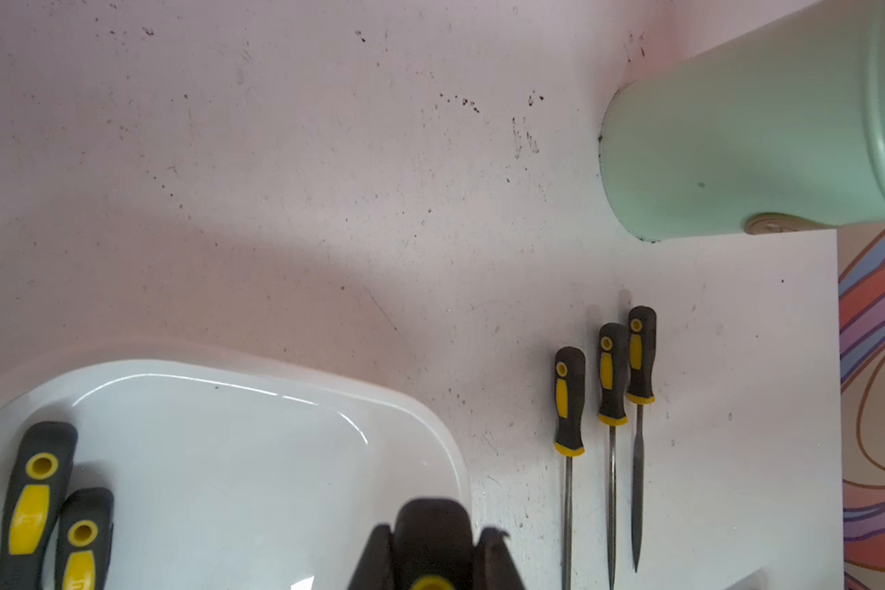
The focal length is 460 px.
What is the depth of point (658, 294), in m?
0.339
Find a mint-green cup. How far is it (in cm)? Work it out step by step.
Location: (794, 130)
Opposite edges: (775, 21), (864, 221)
Size in the image = √((864 - 775)² + (221 - 21)²) = 219 px
Real size ≈ 10.0 cm
Depth = focal length · real size / size in the image = 460 · 10.0 / 219 = 21.0 cm
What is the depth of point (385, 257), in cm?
23.3
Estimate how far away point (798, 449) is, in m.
0.447
